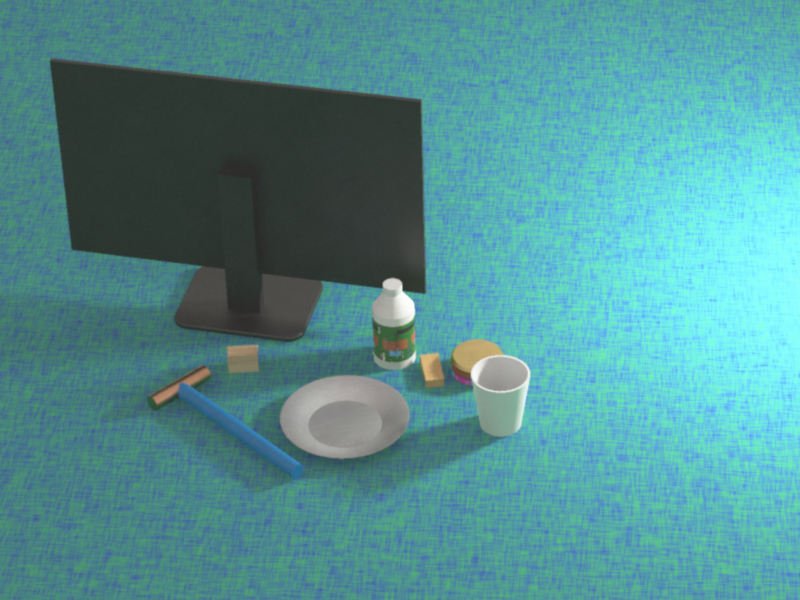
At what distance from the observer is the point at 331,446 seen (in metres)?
4.431

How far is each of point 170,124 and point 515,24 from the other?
1.070m

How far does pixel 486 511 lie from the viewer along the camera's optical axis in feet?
14.136

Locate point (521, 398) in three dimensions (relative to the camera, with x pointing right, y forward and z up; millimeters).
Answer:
(187, 4406, -152)

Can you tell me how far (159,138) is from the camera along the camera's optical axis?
14.950 ft

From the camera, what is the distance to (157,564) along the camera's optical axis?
4233mm

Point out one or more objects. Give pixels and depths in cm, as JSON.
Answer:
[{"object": "monitor", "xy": [243, 188], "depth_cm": 454.4}, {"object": "hammer", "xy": [221, 418], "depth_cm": 446.1}]

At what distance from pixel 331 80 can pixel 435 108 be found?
0.215 metres

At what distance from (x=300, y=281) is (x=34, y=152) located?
0.636 meters

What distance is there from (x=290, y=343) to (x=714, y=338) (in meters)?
0.687

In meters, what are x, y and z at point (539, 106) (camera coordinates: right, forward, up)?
(0.252, 5.176, 0.350)

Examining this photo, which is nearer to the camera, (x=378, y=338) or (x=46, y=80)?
(x=378, y=338)

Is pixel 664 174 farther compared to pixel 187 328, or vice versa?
pixel 664 174

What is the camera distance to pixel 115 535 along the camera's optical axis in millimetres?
4286

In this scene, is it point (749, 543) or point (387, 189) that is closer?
point (749, 543)

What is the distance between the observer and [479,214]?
16.127 ft

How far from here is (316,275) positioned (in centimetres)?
465.2

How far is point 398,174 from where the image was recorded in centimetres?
449.0
